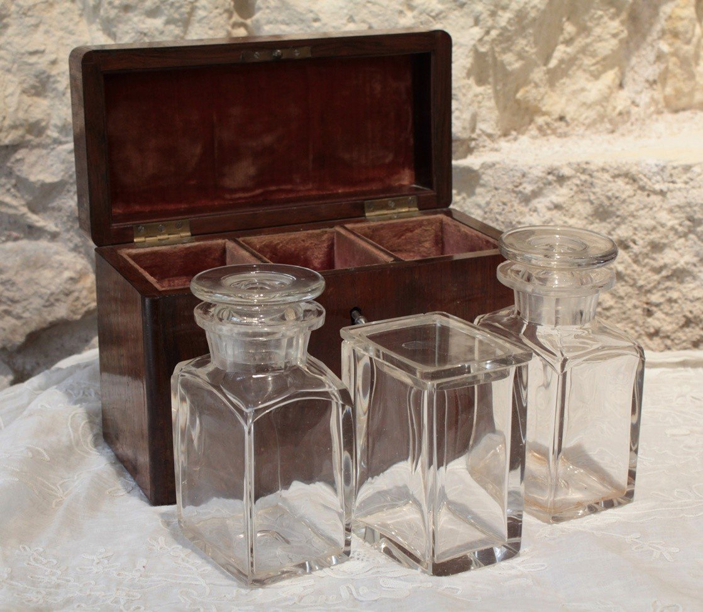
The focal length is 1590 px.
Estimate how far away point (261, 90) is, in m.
0.974
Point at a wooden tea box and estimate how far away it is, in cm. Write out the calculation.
Position in the image: (263, 196)
Edges: (99, 280), (450, 105)
Size in pixels = sqrt((450 - 99)^2 + (280 - 105)^2) = 392 px
Physical size ≈ 23.7 cm
Depth = focal length * physical size / size in pixels = 1590 * 23.7 / 392 = 96.1 cm
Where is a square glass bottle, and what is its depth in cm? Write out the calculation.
Position in the image: (262, 428)
Edges: (251, 265), (273, 580)
Size in pixels = sqrt((273 - 251)^2 + (580 - 265)^2) = 316 px
Physical size ≈ 15.4 cm
Depth = focal length * physical size / size in pixels = 1590 * 15.4 / 316 = 77.5 cm
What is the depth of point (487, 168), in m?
1.145
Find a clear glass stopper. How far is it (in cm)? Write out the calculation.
Position in the image: (258, 285)
Edges: (190, 286), (324, 283)
Size in pixels = sqrt((324 - 190)^2 + (286 - 283)^2) = 134 px
Physical size ≈ 6.5 cm
Depth = focal length * physical size / size in pixels = 1590 * 6.5 / 134 = 77.1 cm
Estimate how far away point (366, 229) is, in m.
0.980
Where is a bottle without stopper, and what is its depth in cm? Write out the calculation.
Position in the image: (436, 441)
Edges: (422, 316), (456, 572)
Size in pixels = sqrt((456 - 422)^2 + (572 - 316)^2) = 258 px
Physical size ≈ 12.6 cm
Depth = focal length * physical size / size in pixels = 1590 * 12.6 / 258 = 77.7 cm
